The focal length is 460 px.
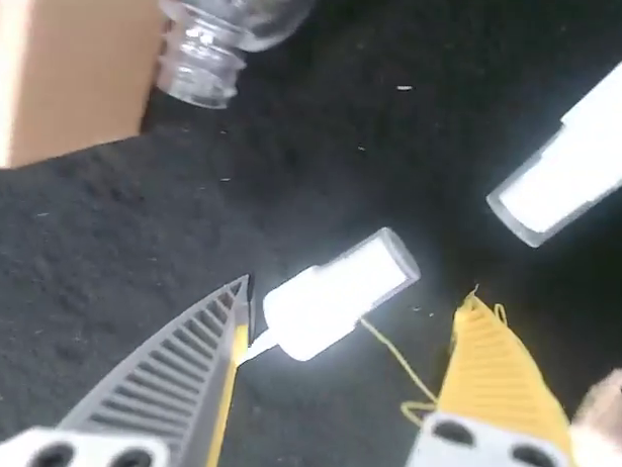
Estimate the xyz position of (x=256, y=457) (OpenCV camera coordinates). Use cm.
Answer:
(-2.2, 9.1, 19.0)

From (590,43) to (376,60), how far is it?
0.183 feet

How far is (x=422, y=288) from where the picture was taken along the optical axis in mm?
150

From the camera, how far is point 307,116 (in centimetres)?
14.9

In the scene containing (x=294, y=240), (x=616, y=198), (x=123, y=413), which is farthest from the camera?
(x=294, y=240)

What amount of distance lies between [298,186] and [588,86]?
8.7cm

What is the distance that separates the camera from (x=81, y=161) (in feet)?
0.598

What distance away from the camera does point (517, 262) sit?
140 millimetres

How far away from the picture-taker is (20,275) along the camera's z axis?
0.687 ft

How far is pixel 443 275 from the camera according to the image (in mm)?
147

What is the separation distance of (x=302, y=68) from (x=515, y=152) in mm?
69

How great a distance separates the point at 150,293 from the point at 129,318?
17 millimetres

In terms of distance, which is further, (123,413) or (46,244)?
(46,244)

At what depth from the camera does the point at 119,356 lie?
0.201 metres

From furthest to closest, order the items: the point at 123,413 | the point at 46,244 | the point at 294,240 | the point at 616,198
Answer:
the point at 46,244 → the point at 294,240 → the point at 616,198 → the point at 123,413

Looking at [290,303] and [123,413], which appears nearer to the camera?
[123,413]

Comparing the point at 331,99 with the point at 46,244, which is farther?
the point at 46,244

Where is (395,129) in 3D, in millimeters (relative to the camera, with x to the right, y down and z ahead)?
(26, -32, 141)

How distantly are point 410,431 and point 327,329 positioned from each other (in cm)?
5.9

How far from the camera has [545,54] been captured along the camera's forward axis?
124 millimetres

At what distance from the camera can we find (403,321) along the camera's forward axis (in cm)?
15.5

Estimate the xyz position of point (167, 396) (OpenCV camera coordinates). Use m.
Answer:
(-0.028, 0.032, 0.091)

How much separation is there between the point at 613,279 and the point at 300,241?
3.69 inches
